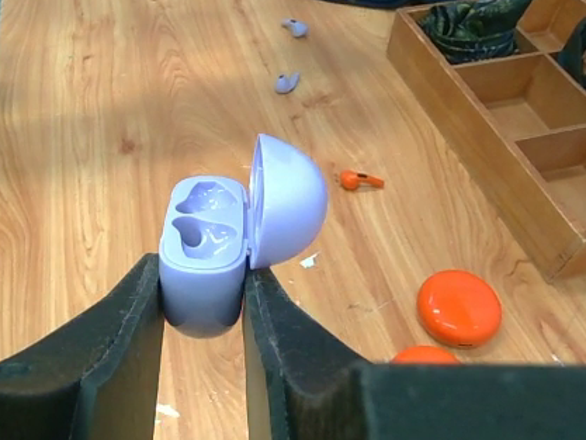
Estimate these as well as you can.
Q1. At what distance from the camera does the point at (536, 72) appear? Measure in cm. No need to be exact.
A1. 47 centimetres

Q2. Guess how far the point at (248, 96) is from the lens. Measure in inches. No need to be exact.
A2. 19 inches

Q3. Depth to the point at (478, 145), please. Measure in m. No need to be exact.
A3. 0.42 metres

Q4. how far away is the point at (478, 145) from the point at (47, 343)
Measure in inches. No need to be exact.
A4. 15 inches

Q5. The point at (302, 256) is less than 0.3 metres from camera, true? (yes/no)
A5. no

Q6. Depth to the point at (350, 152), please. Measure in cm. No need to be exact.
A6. 44 centimetres

